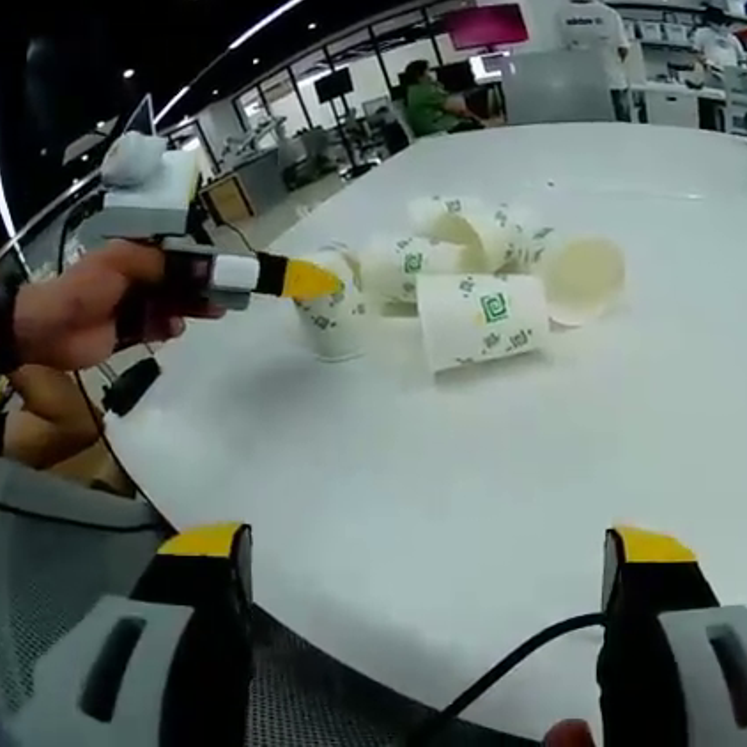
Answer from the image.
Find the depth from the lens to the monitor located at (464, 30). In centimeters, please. 194.6 cm
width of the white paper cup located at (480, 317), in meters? 0.056 m
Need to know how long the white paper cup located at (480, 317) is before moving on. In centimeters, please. 8.3 cm
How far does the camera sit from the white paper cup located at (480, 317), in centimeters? 23.3 cm
